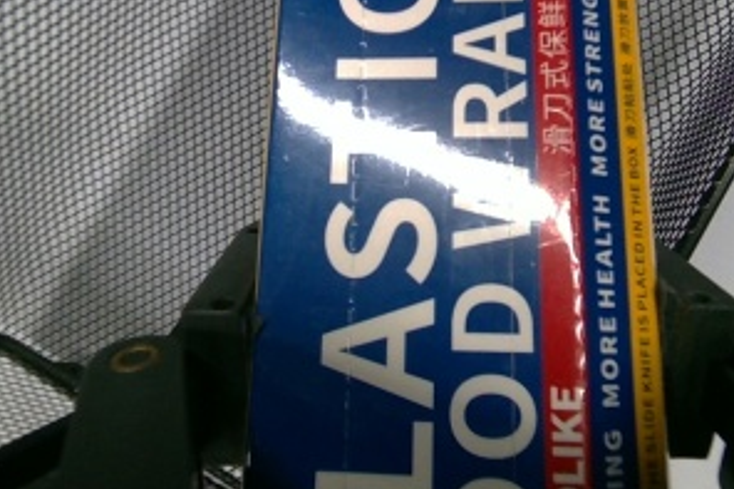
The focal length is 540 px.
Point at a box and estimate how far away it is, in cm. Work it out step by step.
Pixel: (459, 363)
Opposite edges: (266, 212), (648, 212)
Apparent size = 648 − 266 = 382 px
Real size ≈ 5.0 cm
Depth = focal length × real size ÷ apparent size = 540 × 5.0 ÷ 382 = 7.1 cm
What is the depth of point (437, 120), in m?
0.074
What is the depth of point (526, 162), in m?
0.071
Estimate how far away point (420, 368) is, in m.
0.068
